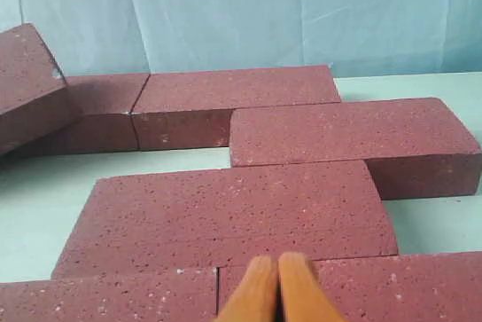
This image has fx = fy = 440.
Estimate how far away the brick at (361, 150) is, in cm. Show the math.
Actual span ≈ 23.1 cm
Opposite edges: (231, 158), (478, 144)
Apparent span = √((478 - 231)² + (158 - 144)²) = 247 px
Depth = focal length · actual span / apparent span = 440 · 23.1 / 247 = 41.1 cm
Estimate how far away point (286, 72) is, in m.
0.576
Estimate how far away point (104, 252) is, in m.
0.311
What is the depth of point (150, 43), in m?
0.654
